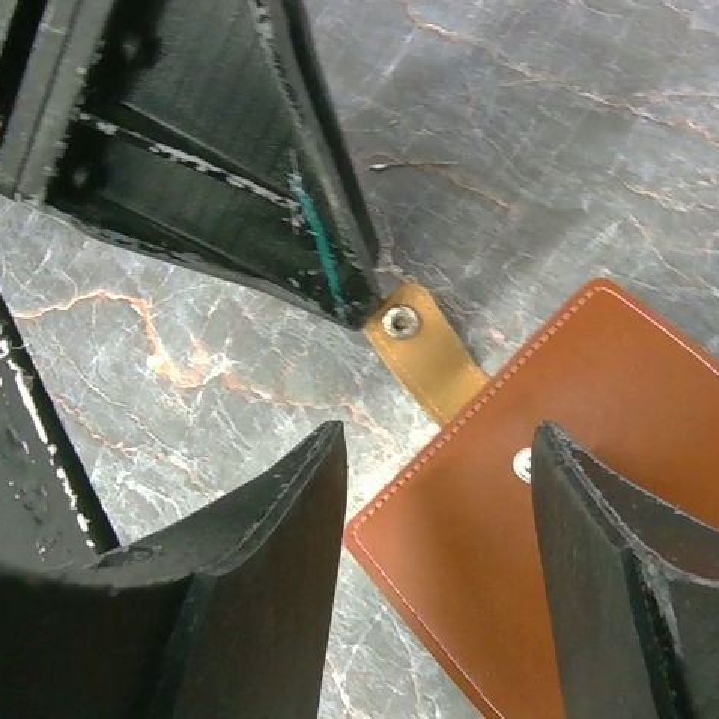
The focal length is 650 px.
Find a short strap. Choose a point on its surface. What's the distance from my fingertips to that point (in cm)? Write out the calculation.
Where the fingertips would meet: pixel (438, 433), depth ≈ 15.0 cm
Short strap: pixel (423, 354), depth ≈ 18.7 cm
Forward = object depth − fingertip depth = 18.7 − 15.0 = 3.7 cm
Right of the fingertips ≈ -0.5 cm
Down from the fingertips ≈ -1.8 cm
Straight-line distance = √(forward² + right² + down²) = √(3.7² + (-0.5)² + (-1.8)²) = 4.1 cm
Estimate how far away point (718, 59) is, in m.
0.210
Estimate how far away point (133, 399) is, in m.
0.234
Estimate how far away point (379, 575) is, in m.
0.174
